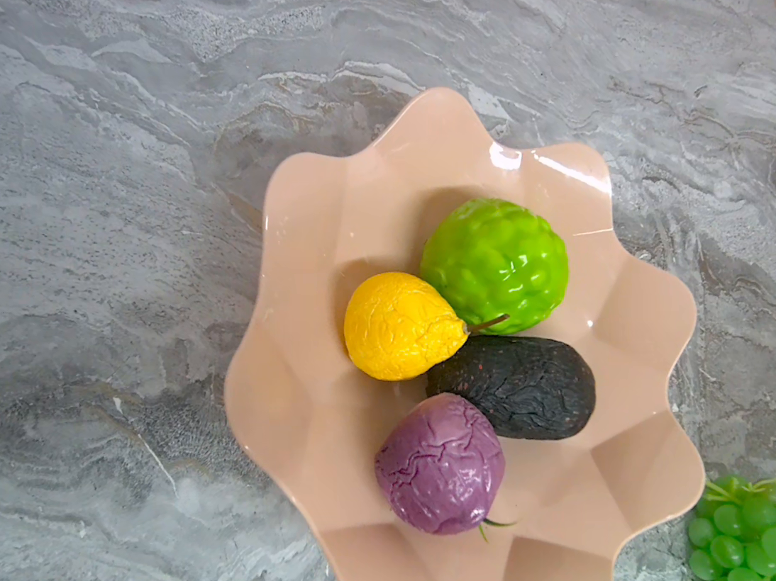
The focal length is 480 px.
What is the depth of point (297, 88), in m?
0.293
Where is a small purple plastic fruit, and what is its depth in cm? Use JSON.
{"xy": [439, 460], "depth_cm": 20.2}
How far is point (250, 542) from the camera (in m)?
0.233
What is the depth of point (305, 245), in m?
0.226
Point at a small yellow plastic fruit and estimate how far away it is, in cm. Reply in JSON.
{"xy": [401, 327], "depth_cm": 22.0}
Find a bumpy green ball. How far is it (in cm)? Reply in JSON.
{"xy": [496, 259], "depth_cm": 22.2}
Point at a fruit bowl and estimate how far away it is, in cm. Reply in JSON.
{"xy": [354, 212], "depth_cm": 24.9}
